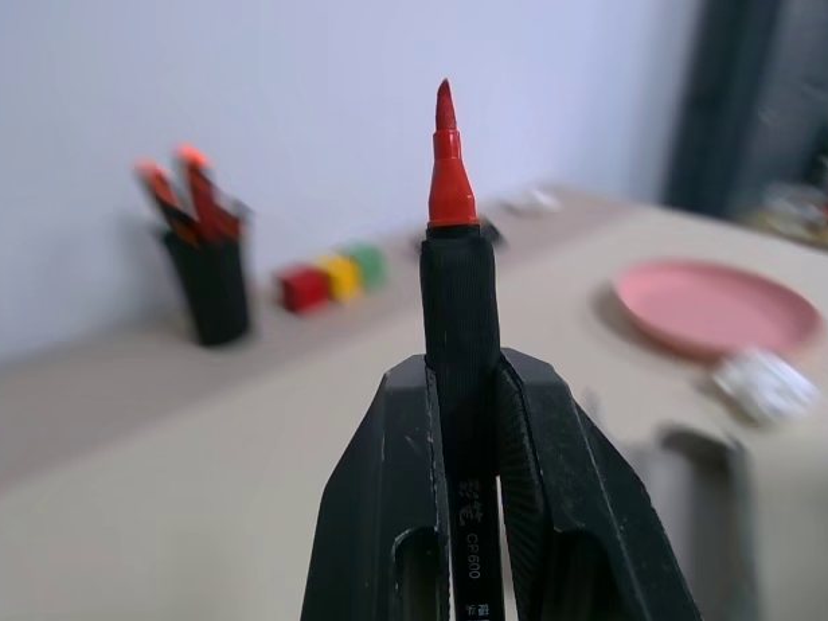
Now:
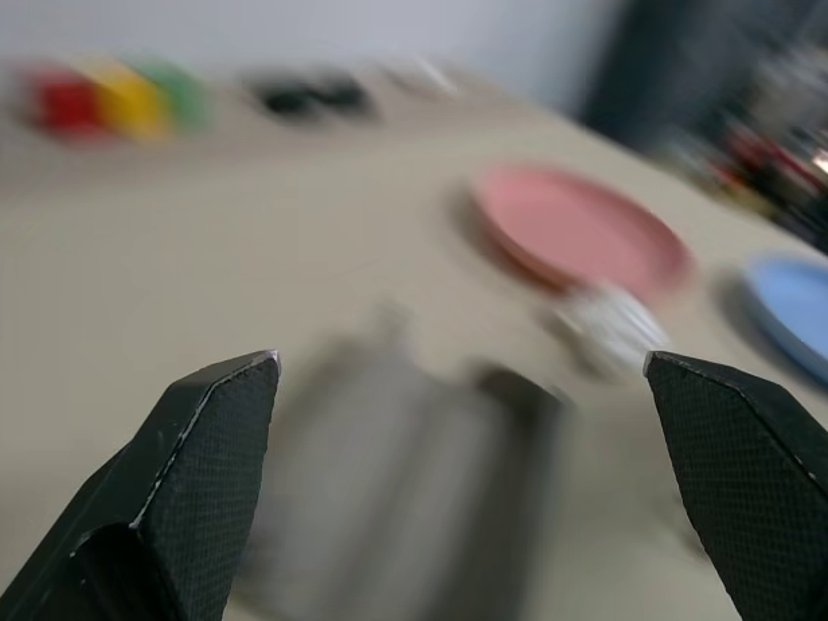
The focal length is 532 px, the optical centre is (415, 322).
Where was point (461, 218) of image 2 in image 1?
[609, 315]
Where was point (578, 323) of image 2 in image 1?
[732, 386]
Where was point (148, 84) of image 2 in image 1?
[351, 262]
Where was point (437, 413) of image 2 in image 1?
[643, 470]
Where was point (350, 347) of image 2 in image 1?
hidden
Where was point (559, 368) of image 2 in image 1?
[729, 424]
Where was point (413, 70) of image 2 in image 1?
[521, 197]
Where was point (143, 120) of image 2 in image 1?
[352, 288]
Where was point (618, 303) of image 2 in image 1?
[764, 362]
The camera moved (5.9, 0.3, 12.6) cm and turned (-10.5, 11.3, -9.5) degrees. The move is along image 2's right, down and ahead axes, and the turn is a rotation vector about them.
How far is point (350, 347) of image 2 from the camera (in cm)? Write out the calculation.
Match in image 1: hidden, so can't triangulate
Depth by eye ≈ 30.5 cm
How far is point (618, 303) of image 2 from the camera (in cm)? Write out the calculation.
Match in image 1: (764, 362)
Lens distortion: small
Without the rotation = (764, 362) rotated by (10.5, -11.3, 9.5) degrees = (626, 308)
Parallax in x = 626 − 618 = 8 px, too small to triangulate
Depth by eye ≈ 36.1 cm
